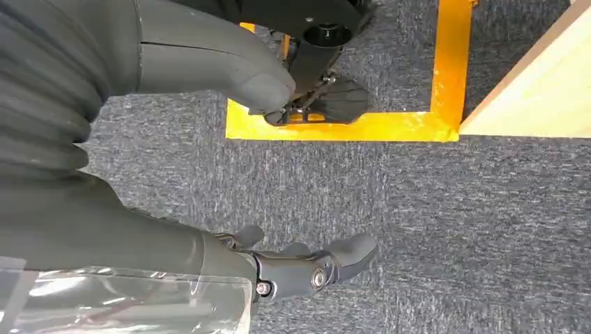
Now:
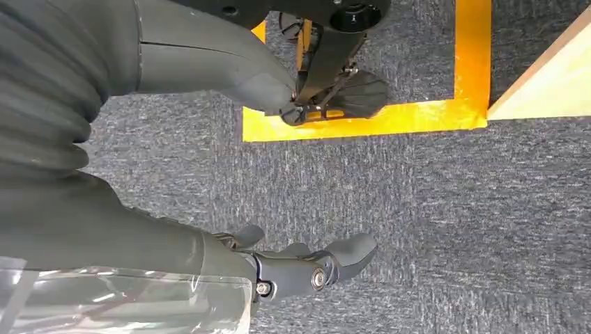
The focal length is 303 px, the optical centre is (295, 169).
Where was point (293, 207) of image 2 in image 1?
[270, 205]
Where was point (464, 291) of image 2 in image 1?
[426, 295]
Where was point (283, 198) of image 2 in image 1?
[261, 196]
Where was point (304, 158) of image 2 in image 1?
[284, 158]
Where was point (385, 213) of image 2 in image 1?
[358, 217]
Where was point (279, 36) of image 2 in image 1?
[267, 37]
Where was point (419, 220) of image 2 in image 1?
[389, 225]
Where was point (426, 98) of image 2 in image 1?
[404, 109]
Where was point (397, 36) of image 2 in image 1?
[381, 46]
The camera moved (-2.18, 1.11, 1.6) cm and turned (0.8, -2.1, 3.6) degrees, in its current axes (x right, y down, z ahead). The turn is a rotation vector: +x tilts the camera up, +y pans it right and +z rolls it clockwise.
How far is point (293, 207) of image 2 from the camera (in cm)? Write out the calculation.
Same point in image 1: (270, 205)
Lens distortion: small
Without the rotation = (270, 205) rotated by (-0.8, 2.1, -3.6) degrees = (284, 210)
Parallax in x = 284 - 293 = -9 px, too small to triangulate
Depth: about 68.0 cm
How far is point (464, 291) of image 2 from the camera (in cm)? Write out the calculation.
Same point in image 1: (426, 295)
Lens distortion: small
Without the rotation = (426, 295) rotated by (-0.8, 2.1, -3.6) degrees = (448, 293)
Parallax in x = 448 - 464 = -16 px
Pixels from centre = 448 - 295 = 153 px
Depth = (focal length * move right - pixels from centre * move ahead) / parallax = (303 * (-2.18) - 153 * 1.6) / (-16) = (-660.54 - 244.8) / (-16) = -905.34 / (-16) = 56.6 cm
